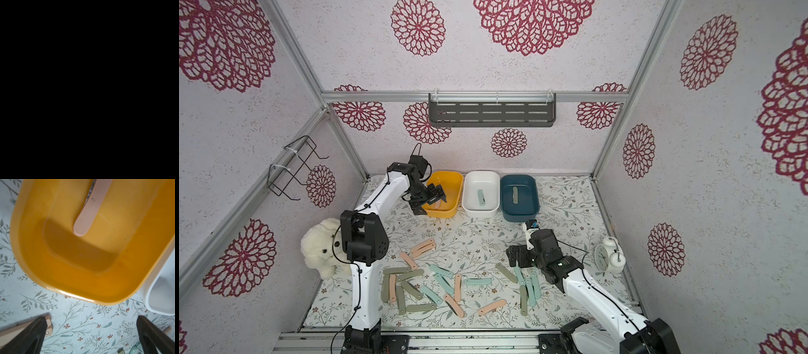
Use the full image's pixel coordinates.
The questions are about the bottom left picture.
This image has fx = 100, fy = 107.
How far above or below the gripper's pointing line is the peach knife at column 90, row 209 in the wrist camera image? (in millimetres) Up by 92mm.
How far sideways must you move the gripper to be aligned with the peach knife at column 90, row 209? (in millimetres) Left by 4mm.
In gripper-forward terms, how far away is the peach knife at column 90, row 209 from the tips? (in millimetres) Approx. 88mm.
